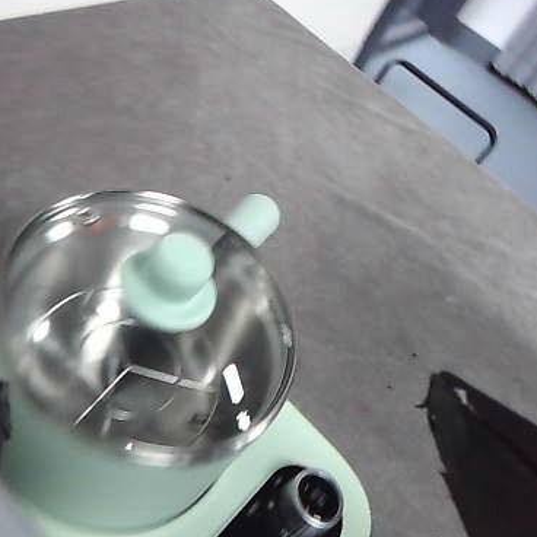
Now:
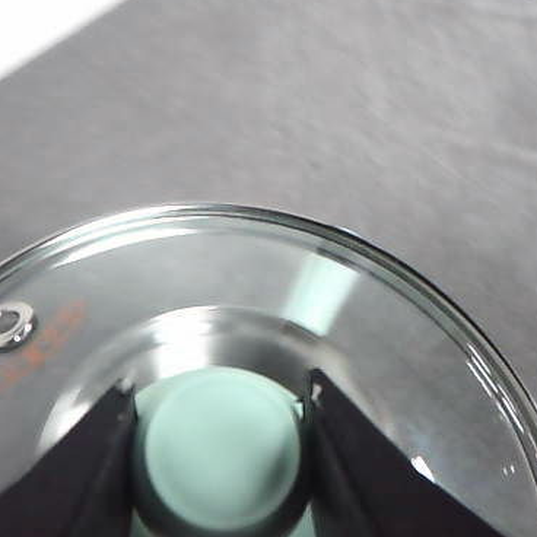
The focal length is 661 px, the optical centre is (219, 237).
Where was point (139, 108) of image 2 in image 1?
[87, 91]
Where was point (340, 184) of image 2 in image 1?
[245, 197]
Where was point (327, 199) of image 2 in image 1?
[233, 205]
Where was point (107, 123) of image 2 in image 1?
[56, 93]
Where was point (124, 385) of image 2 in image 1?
moved
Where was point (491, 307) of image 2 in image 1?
[347, 315]
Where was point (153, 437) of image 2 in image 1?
moved
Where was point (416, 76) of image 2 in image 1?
[317, 140]
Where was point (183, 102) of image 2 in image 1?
[126, 99]
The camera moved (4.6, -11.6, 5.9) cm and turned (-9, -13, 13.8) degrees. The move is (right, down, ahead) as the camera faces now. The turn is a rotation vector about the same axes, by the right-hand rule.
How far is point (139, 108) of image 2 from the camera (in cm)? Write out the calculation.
In image 1: (87, 91)
Lens distortion: small
Corrected for the turn = (87, 91) rotated by (9, 13, -13.8) degrees = (191, 2)
Shift in y = 2 - 108 = -106 px
Pixels from centre = 2 - 237 = -235 px
Depth = (focal length · move down - pixels from centre · move ahead) / shift = (661 · (-11.6) - (-235) · 5.9) / (-106) = (-7667.6 - (-1386.5)) / (-106) = -6281.1 / (-106) = 59.3 cm
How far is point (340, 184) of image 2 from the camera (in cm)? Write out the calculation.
In image 1: (245, 197)
Lens distortion: small
Corrected for the turn = (245, 197) rotated by (9, 13, -13.8) degrees = (376, 64)
Shift in y = 64 - 184 = -120 px
Pixels from centre = 64 - 237 = -173 px
Depth = (focal length · move down - pixels from centre · move ahead) / shift = (661 · (-11.6) - (-173) · 5.9) / (-120) = (-7667.6 - (-1020.7)) / (-120) = -6646.9 / (-120) = 55.4 cm
